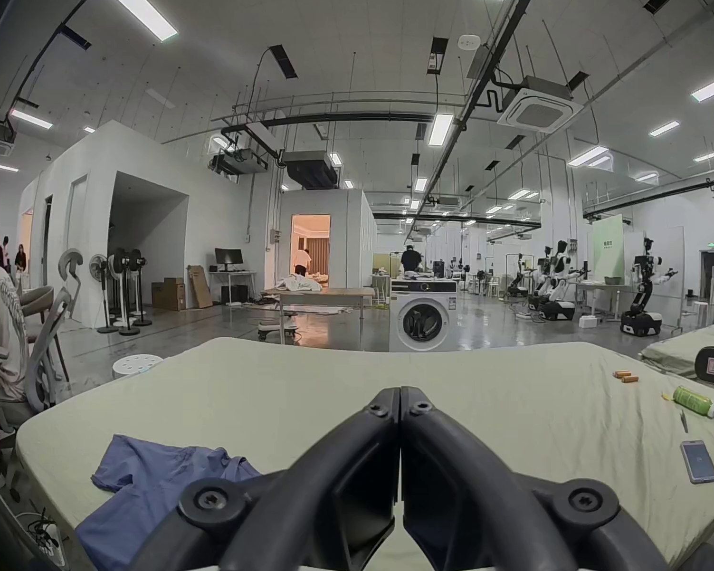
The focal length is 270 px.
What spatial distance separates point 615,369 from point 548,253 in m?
5.755

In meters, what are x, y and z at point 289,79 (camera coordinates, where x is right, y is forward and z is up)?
(-1.831, 5.133, 4.870)

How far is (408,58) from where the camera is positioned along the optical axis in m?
4.231

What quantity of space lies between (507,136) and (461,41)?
6453mm

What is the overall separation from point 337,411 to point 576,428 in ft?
2.078

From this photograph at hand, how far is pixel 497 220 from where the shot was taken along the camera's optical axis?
7.753 meters

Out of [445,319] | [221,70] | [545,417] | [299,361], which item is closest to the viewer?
[545,417]

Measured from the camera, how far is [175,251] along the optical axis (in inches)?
195.82

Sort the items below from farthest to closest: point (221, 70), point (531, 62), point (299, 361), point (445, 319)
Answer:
point (221, 70) > point (531, 62) > point (445, 319) > point (299, 361)

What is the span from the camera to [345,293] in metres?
2.314

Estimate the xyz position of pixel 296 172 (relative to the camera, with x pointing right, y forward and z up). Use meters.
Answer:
(-1.577, 6.248, 2.767)

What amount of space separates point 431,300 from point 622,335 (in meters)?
3.485

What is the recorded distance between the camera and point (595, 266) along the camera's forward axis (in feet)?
13.840

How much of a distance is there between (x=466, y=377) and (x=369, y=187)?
8.826 metres

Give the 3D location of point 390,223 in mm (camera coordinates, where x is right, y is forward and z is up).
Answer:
(1089, 8657, 2045)

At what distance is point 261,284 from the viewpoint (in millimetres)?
6901

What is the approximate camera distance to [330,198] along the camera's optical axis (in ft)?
24.100

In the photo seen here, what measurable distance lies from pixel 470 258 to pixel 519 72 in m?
5.776

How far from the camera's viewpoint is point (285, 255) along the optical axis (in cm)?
755.8

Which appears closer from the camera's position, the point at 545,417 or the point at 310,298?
the point at 545,417

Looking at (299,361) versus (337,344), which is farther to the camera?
(337,344)

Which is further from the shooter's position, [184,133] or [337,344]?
[184,133]

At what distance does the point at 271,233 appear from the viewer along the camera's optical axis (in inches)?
280.61
